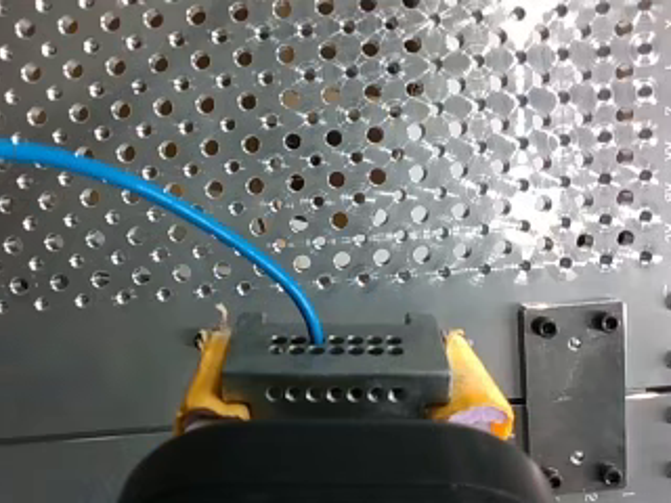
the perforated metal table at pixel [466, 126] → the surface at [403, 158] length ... 3 centimeters
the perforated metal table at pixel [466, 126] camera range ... 31 centimeters
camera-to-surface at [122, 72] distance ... 30 centimeters
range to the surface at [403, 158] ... 31 centimeters
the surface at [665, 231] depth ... 32 centimeters
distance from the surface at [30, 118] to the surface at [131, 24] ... 7 centimeters
